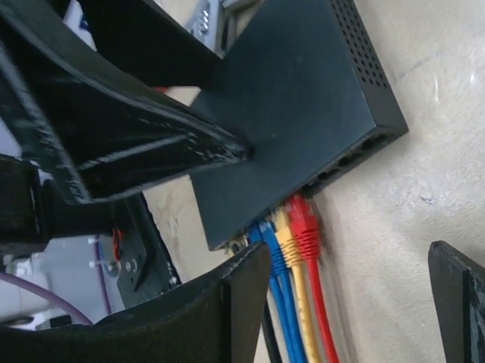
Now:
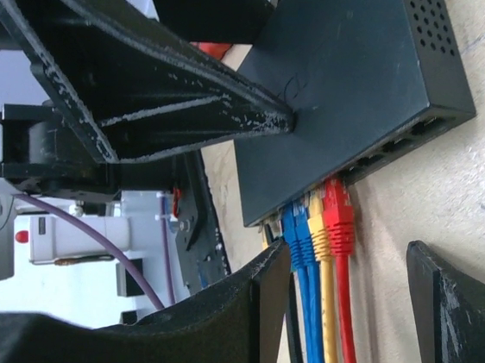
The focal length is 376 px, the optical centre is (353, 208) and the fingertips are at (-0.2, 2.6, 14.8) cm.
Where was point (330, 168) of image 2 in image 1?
[294, 185]
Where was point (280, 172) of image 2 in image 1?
[243, 196]
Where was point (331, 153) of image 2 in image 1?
[293, 173]
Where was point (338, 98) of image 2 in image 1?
[299, 127]
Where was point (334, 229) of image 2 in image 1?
[302, 236]
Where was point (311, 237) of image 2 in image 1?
[281, 248]
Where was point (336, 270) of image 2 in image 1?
[307, 272]
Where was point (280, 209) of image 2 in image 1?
[246, 229]
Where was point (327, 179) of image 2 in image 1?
[291, 195]
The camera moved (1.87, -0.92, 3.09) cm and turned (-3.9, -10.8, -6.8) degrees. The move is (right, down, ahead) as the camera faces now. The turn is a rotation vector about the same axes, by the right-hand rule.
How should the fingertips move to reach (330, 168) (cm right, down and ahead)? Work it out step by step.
Match in image 1: (294, 185)
Lens distortion: small
Without the rotation = (294, 185) rotated by (3.9, 10.8, 6.8) degrees = (370, 157)
Shift in x = 370 − 330 = 40 px
Pixels from centre = 370 − 353 = 17 px
Depth = (focal length × move right − pixels from centre × move ahead) ÷ shift = (376 × 1.87 − 17 × 3.09) ÷ 40 = (703.12 − 52.53) ÷ 40 = 650.59 ÷ 40 = 16.3 cm
Right of the camera = (x − centre x) × depth ÷ focal length = (330 − 353) × 16.3 ÷ 376 = -1.0 cm
Down from the camera = (y − centre y) × depth ÷ focal length = (168 − 208) × 16.3 ÷ 376 = -1.7 cm
Offset = (right, down, depth) − fingertips = (-1.0, -1.7, 16.3) − (-0.2, 2.6, 14.8) = (-0.8, -4.3, 1.5) cm
If I closed now, would that point be between the fingertips? no
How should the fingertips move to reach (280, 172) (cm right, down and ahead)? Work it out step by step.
Match in image 1: (243, 196)
Lens distortion: small
Without the rotation = (243, 196) rotated by (3.9, 10.8, 6.8) degrees = (320, 163)
Shift in x = 320 − 280 = 40 px
Pixels from centre = 320 − 353 = -33 px
Depth = (focal length × move right − pixels from centre × move ahead) ÷ shift = (376 × 1.87 − (-33) × 3.09) ÷ 40 = (703.12 − (-101.97)) ÷ 40 = 805.09 ÷ 40 = 20.1 cm
Right of the camera = (x − centre x) × depth ÷ focal length = (280 − 353) × 20.1 ÷ 376 = -3.9 cm
Down from the camera = (y − centre y) × depth ÷ focal length = (172 − 208) × 20.1 ÷ 376 = -1.9 cm
Offset = (right, down, depth) − fingertips = (-3.9, -1.9, 20.1) − (-0.2, 2.6, 14.8) = (-3.7, -4.5, 5.3) cm
If I closed now, would that point be between the fingertips? no
